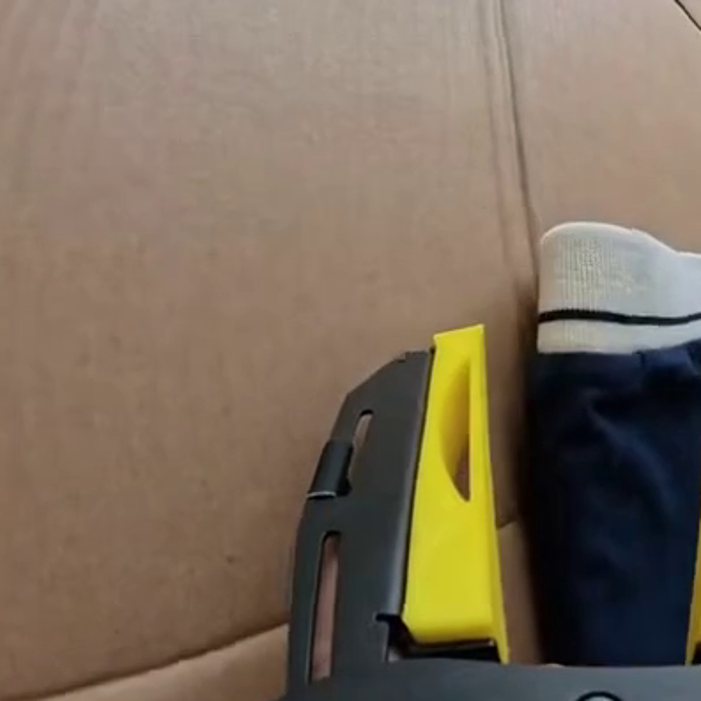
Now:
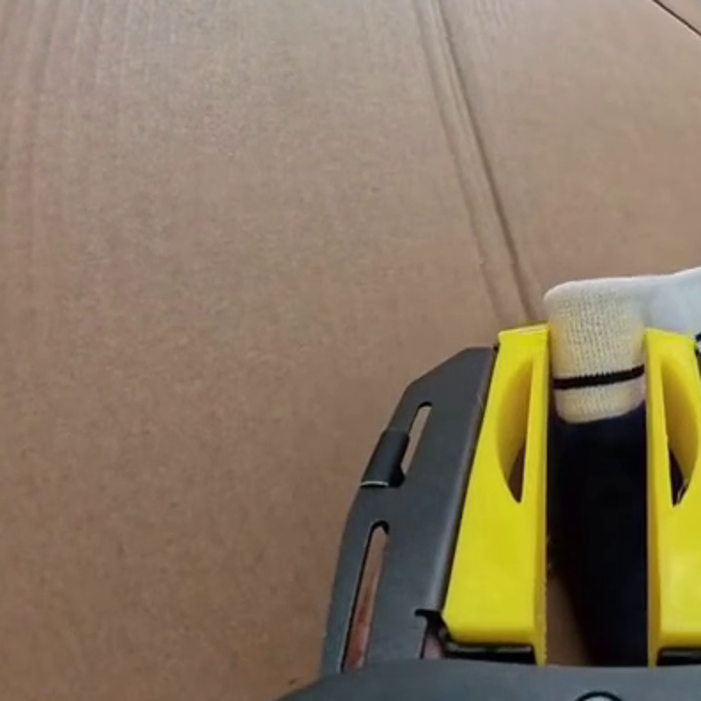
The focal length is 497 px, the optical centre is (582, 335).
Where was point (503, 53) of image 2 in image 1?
[547, 20]
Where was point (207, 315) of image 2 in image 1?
[234, 160]
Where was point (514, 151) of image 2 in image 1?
[542, 106]
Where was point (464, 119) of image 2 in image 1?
[503, 65]
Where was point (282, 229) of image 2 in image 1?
[322, 106]
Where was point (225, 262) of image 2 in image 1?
[263, 118]
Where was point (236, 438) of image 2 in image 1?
[233, 280]
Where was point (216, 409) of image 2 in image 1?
[221, 247]
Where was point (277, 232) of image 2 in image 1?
[316, 107]
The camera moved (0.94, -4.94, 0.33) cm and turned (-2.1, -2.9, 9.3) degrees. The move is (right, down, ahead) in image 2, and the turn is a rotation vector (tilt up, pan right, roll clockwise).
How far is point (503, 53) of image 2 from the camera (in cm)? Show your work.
In image 1: (547, 20)
Lens distortion: too large to triangulate
Depth by eye ≈ 38.7 cm
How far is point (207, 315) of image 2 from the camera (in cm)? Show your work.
In image 1: (234, 160)
Lens distortion: too large to triangulate
Depth by eye ≈ 17.9 cm
